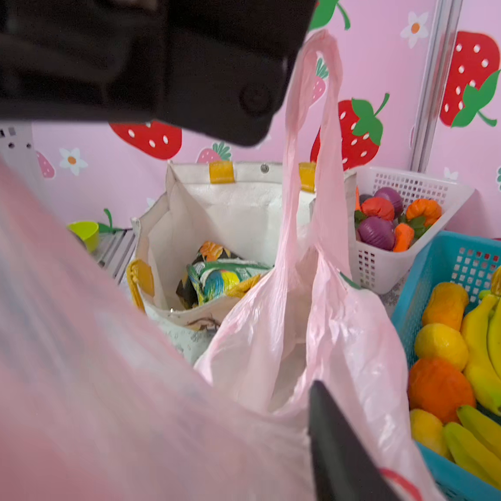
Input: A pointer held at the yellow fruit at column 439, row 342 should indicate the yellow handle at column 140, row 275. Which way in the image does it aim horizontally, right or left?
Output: left
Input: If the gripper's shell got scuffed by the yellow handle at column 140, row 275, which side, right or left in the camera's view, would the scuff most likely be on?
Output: left
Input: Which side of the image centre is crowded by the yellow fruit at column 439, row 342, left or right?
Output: right
